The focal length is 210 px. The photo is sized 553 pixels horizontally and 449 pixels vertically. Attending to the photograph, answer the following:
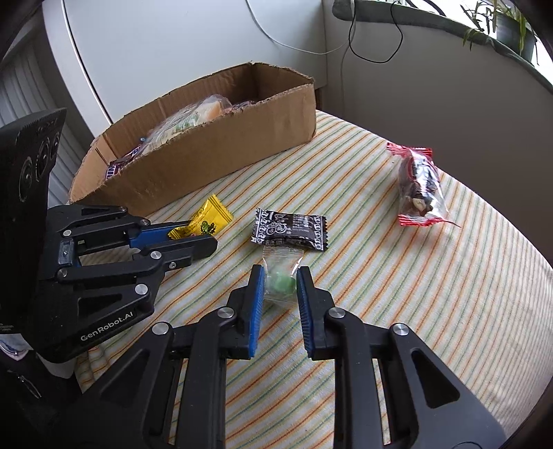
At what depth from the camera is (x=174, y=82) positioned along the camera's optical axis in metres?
0.312

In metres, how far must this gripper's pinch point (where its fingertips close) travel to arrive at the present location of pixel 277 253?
0.017

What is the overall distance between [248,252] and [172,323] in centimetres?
7.5

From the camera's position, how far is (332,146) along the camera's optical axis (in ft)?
0.669

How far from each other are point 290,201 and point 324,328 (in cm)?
11.2

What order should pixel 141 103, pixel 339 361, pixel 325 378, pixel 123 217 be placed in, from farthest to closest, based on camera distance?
1. pixel 141 103
2. pixel 123 217
3. pixel 325 378
4. pixel 339 361

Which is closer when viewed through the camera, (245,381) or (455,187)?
(245,381)

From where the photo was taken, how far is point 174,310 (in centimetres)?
12.6

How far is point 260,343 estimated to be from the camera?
4.39 inches

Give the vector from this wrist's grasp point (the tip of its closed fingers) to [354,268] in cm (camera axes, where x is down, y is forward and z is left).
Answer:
(-0.3, 0.3, -4.9)

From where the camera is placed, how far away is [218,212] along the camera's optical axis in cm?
15.5

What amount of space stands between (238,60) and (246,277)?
459 mm

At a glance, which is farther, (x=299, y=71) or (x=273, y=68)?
(x=299, y=71)

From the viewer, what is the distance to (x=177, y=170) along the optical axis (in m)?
0.160

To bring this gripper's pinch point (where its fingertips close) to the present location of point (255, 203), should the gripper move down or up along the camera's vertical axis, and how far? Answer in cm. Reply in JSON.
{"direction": "up", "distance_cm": 4.9}

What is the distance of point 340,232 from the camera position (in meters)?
0.149

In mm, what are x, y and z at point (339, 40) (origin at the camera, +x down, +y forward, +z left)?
(-520, 442, -180)

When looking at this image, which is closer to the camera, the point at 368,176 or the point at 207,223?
the point at 207,223

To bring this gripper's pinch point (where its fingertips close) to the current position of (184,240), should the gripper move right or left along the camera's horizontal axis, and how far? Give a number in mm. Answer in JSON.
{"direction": "left", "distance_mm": 62}

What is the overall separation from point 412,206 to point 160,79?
1.417 feet

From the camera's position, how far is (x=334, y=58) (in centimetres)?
50.4

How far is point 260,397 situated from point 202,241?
109 millimetres

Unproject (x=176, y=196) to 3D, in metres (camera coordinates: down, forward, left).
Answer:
(-0.020, 0.183, 0.095)

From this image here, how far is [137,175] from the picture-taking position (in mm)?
139

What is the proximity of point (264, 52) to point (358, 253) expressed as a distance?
19.81 inches

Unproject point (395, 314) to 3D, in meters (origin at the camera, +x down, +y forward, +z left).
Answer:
(0.061, 0.109, -0.074)

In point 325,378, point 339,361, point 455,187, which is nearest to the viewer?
point 339,361
